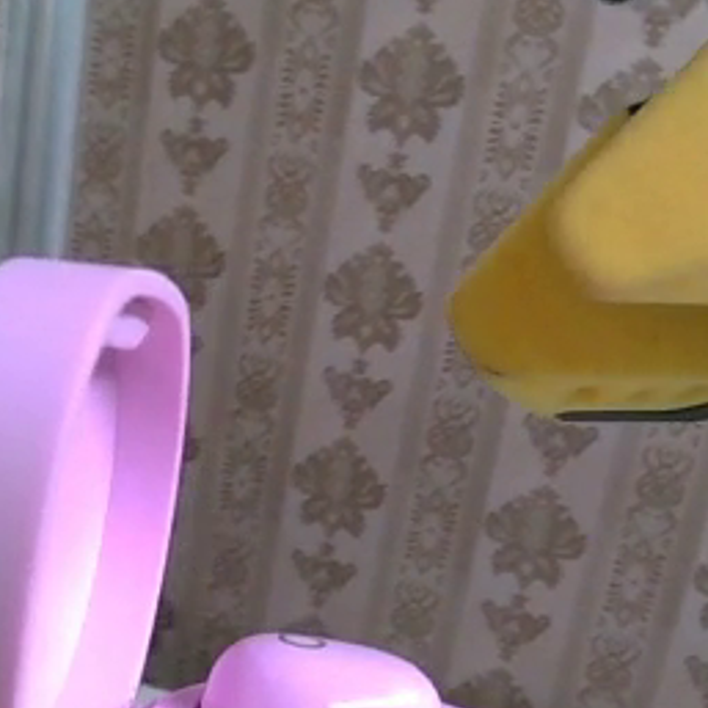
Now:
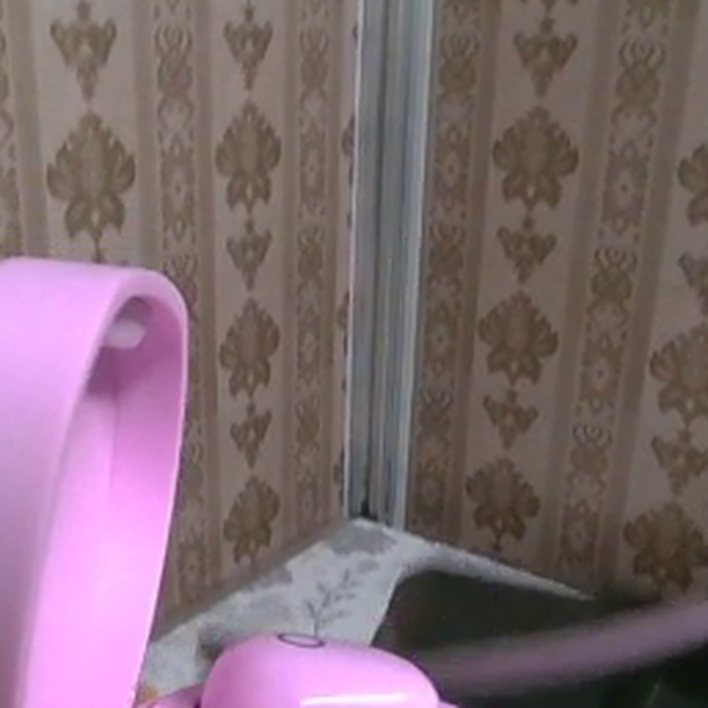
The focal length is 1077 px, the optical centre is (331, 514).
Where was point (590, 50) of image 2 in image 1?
[240, 157]
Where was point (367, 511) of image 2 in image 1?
out of view
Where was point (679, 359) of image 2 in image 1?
[322, 471]
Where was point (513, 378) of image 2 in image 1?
hidden
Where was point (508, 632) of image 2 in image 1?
out of view
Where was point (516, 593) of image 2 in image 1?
out of view
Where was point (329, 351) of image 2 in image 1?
out of view
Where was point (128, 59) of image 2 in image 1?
out of view
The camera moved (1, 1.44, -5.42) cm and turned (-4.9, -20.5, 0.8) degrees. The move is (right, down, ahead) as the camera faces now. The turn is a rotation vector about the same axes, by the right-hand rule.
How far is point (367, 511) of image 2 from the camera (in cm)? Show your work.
Same point in image 1: out of view, so can't triangulate
Depth ≈ 94.7 cm
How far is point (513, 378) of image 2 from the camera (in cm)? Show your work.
Same point in image 1: hidden, so can't triangulate
Depth ≈ 84.8 cm
